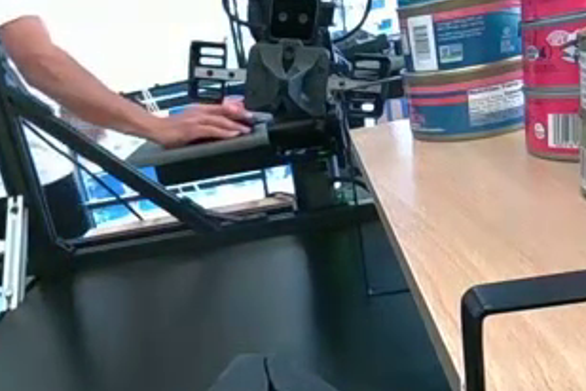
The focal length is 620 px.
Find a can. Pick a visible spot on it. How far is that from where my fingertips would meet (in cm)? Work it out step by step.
Where the fingertips would meet: pixel (268, 379), depth ~ 10.9 cm
Can: pixel (467, 101), depth ~ 37.2 cm
Ahead = object depth - fingertip depth = 37.2 - 10.9 = 26.3 cm
Right of the fingertips ~ 14.6 cm
Down from the fingertips ~ -12.3 cm
Straight-line distance = sqrt(ahead**2 + right**2 + down**2) = sqrt(26.3**2 + 14.6**2 + (-12.3)**2) = 32.5 cm
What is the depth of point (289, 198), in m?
0.78
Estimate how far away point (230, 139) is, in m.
0.78
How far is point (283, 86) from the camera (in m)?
0.51
